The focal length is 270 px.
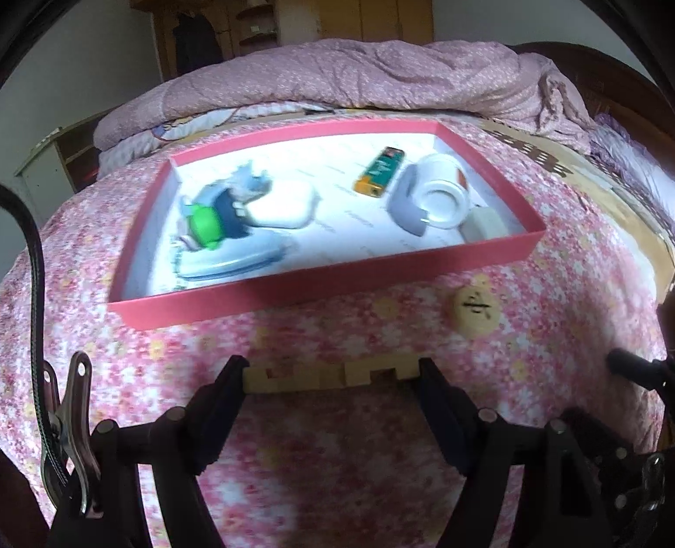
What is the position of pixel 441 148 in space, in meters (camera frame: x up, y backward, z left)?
(0.137, -0.250, -0.112)

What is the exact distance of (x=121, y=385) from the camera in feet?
0.359

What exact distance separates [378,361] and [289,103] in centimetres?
71.3

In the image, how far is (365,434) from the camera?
0.342 ft

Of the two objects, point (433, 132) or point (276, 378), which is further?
point (433, 132)

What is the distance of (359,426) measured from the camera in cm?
10.7

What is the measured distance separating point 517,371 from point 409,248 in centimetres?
10.3

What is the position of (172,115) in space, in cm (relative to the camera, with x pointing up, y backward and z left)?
(44.4, -53.2, 44.2)

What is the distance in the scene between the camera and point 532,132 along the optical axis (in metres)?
0.588

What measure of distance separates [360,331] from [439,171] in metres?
0.115

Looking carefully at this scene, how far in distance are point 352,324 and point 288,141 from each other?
0.625ft

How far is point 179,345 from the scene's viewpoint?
0.127 metres

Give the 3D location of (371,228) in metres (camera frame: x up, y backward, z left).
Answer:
(0.031, -0.180, -0.023)

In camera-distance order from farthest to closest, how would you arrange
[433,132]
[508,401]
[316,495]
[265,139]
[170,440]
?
[433,132] > [265,139] > [508,401] > [316,495] > [170,440]

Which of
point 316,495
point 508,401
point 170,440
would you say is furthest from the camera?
point 508,401

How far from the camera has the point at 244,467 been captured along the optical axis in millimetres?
93

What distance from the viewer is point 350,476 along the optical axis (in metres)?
0.092

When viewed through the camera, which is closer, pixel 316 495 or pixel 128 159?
pixel 316 495

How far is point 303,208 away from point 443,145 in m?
0.182

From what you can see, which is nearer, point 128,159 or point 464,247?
point 464,247

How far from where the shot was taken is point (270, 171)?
227 millimetres

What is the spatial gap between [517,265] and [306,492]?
19.3 cm

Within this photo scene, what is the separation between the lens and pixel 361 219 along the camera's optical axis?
0.606 ft
